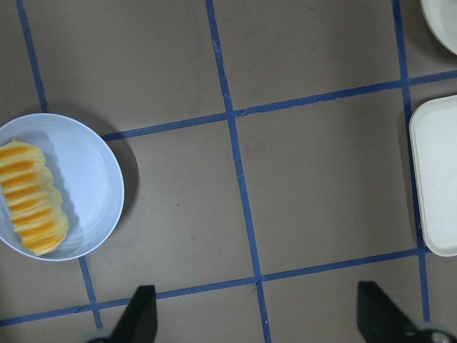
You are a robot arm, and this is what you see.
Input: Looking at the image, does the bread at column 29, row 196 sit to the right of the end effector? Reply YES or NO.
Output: NO
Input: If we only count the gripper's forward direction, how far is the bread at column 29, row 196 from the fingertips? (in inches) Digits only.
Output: 10.4
